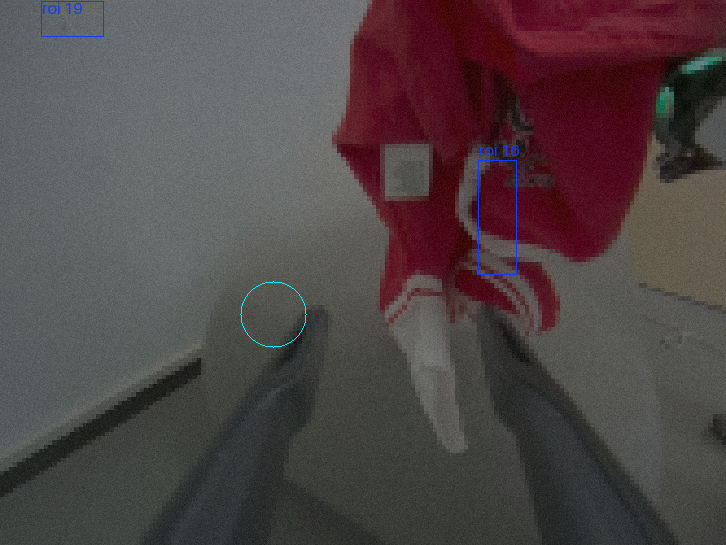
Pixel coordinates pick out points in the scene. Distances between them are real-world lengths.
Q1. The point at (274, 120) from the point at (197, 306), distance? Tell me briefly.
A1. approx 0.395 m

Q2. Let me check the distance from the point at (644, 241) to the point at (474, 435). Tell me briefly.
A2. Around 1.517 m.

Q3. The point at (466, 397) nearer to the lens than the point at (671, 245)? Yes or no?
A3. yes

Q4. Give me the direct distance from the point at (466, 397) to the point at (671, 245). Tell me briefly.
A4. Estimated: 1.513 m.

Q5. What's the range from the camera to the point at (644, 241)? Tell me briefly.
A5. Estimated at 1.396 m.

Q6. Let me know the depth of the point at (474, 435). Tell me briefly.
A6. The depth is 0.331 m.

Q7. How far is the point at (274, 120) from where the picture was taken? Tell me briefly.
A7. It's roughly 0.752 m from the lens.

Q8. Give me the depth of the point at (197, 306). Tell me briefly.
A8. Its depth is about 0.737 m.

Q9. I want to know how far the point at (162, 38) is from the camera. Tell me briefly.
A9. About 0.540 m.

